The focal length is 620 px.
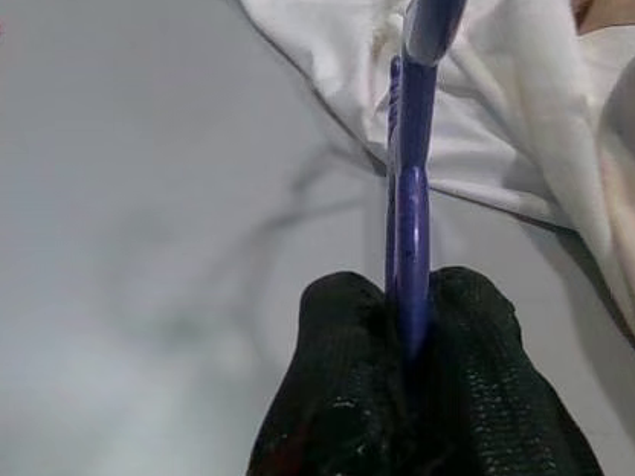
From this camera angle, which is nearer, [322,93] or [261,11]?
[322,93]

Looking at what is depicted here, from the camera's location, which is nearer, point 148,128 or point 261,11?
point 148,128

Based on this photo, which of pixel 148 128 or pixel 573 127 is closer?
pixel 573 127

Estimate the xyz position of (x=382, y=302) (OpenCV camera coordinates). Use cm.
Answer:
(0.9, 0.9, 8.8)

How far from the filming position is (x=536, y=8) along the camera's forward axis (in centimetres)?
27.1

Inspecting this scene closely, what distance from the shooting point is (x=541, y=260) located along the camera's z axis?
0.233m

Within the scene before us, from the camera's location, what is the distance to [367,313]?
0.272 ft

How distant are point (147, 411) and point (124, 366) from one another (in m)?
0.018

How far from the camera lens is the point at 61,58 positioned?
348 millimetres

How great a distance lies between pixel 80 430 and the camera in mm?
175

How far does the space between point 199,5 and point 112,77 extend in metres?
0.109

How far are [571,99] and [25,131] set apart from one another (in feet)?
0.788

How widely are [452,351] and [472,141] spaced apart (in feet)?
0.677

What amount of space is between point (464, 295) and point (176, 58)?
1.007 ft

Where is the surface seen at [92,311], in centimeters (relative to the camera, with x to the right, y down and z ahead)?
(-7.4, 2.5, 20.8)

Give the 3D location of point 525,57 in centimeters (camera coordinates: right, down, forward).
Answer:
(9.0, -7.8, 26.1)

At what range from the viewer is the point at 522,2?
0.906 ft

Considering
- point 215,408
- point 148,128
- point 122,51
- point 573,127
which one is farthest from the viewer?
point 122,51

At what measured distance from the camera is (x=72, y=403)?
0.182 m

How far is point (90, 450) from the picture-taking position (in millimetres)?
171

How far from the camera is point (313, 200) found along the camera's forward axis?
0.258 meters

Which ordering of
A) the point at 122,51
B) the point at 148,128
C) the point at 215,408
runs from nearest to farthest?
1. the point at 215,408
2. the point at 148,128
3. the point at 122,51

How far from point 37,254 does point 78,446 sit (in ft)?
0.279
